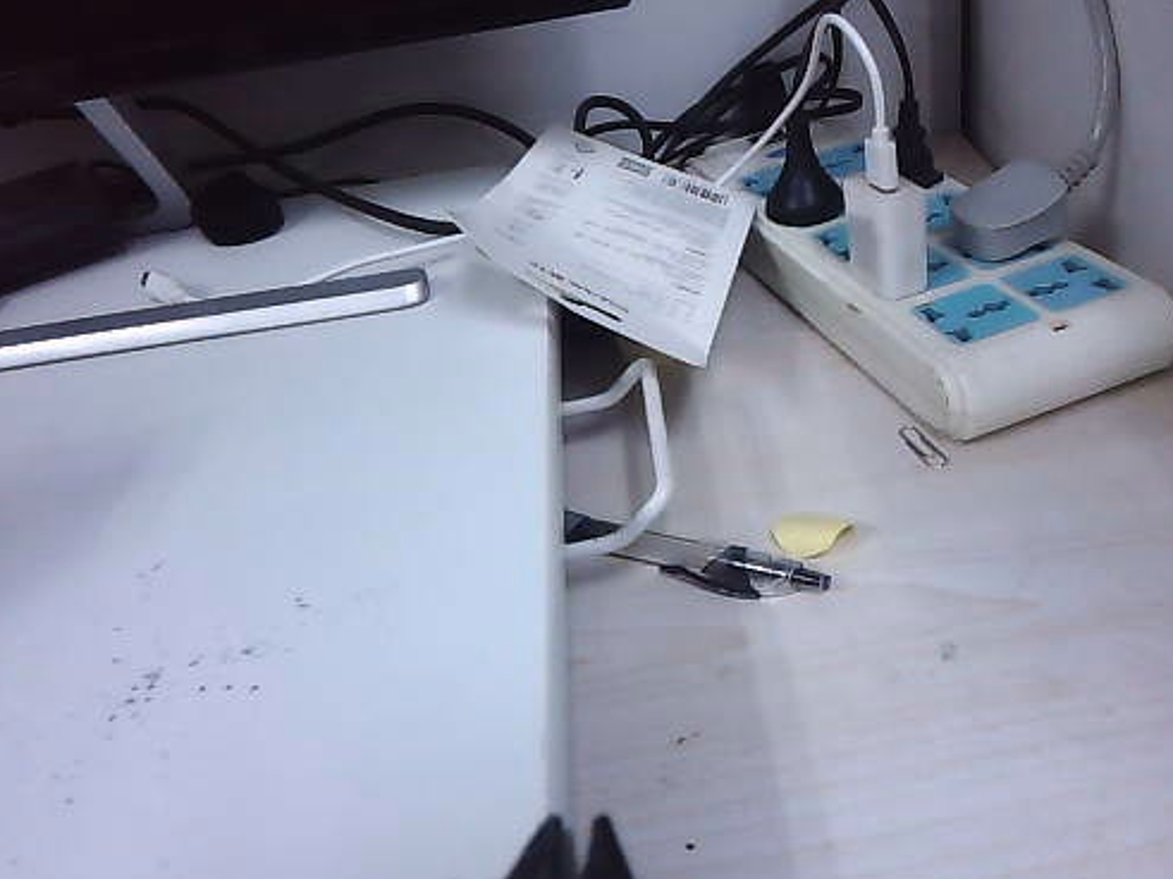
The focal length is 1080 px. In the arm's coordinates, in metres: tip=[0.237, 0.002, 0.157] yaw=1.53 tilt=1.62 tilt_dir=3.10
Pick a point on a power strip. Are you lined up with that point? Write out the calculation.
Power strip: pixel (966, 283)
Spot straight below the gripper: below the image
Offset right in the image ≈ 0.099 m
Offset up in the image ≈ 0.335 m
Image right, in the arm's axes = (cos(yaw), sin(yaw)) = (cos(1.53), sin(1.53)) = (0.041, 0.999)
Image up, in the arm's axes = (-sin(yaw), cos(yaw)) = (-0.999, 0.041)
Move = offset right × image right + offset up × image up = 0.099 × (0.041, 0.999) + 0.335 × (-0.999, 0.041) = (-0.331, 0.113) m
Target = tip + move = (0.237, 0.002) + (-0.331, 0.113) = (-0.094, 0.115) m
Distance to move = √((-0.331)² + 0.113²) = 0.350 m
Lined up (within 0.02 m)? 0.350 ≥ 0.02, so no
